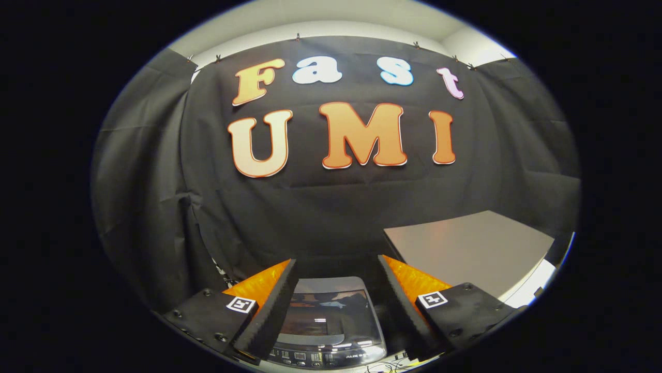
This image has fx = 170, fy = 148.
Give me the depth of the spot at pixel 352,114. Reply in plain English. 640 millimeters.
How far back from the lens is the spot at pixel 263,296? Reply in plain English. That's 75 millimeters.
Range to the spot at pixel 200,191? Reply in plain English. Around 609 millimeters.
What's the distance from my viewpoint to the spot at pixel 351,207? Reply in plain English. The depth is 677 millimeters.
